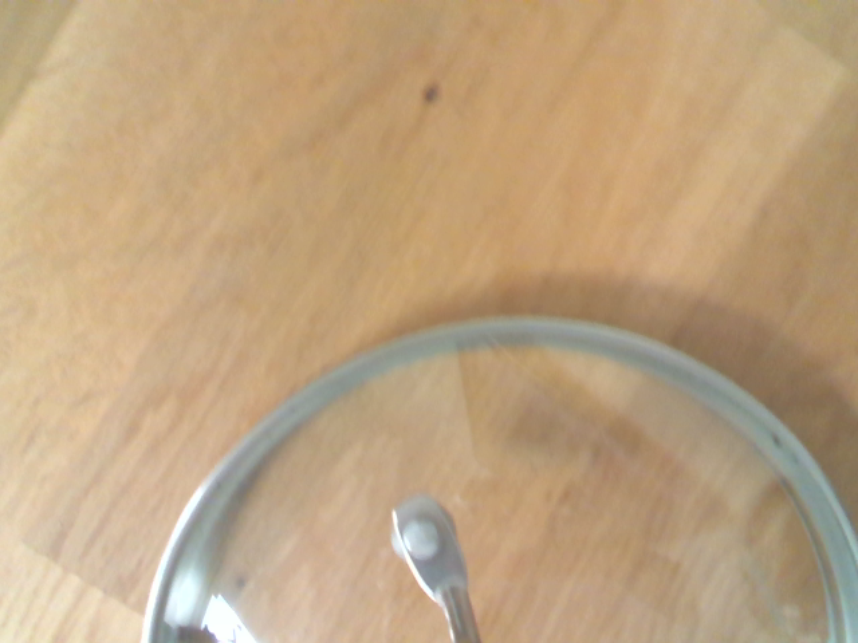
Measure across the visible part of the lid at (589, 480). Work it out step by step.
Real size ~ 14.7 cm
Edges: (208, 480), (825, 480)
Size in pixels = 825 - 208 = 617 px
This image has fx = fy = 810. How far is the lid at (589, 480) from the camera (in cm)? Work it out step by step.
Distance = focal length * real size / size in pixels = 810 * 14.7 / 617 = 19.3 cm
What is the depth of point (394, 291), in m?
0.191
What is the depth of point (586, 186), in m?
0.190
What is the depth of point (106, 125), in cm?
18.6
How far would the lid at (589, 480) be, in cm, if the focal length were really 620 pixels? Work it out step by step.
Distance = focal length * real size / size in pixels = 620 * 14.7 / 617 = 14.8 cm
